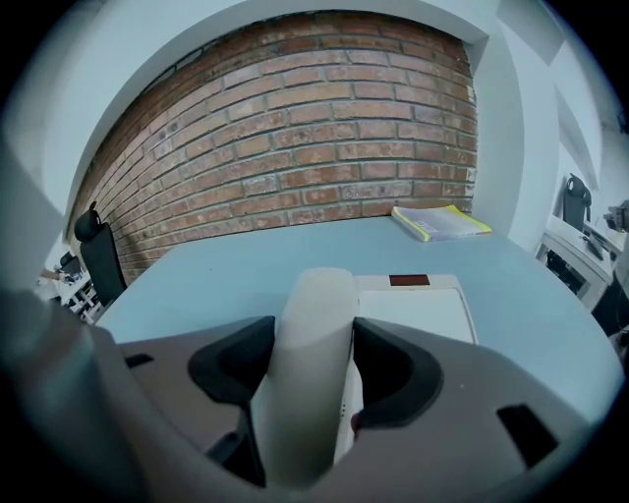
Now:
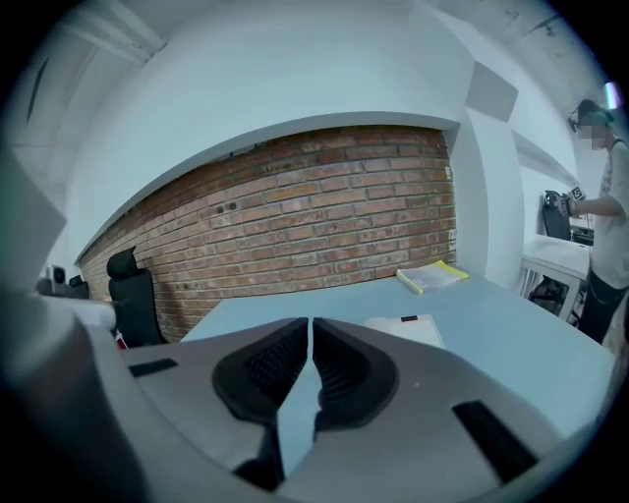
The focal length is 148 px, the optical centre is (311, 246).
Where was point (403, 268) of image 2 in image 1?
[402, 207]
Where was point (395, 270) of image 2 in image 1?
[390, 208]
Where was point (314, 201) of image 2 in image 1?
[271, 101]
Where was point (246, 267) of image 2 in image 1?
[192, 202]
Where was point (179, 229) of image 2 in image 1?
[129, 170]
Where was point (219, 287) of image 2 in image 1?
[171, 230]
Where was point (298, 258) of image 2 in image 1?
[251, 184]
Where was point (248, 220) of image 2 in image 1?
[189, 140]
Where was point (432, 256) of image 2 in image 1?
[443, 198]
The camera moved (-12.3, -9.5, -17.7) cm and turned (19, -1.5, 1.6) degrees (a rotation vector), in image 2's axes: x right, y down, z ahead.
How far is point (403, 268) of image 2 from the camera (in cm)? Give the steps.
Match in image 1: (402, 207)
Lens distortion: too large to triangulate
Depth ≈ 63.4 cm
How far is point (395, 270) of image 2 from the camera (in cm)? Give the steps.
Match in image 1: (390, 208)
Lens distortion: too large to triangulate
Depth ≈ 63.8 cm
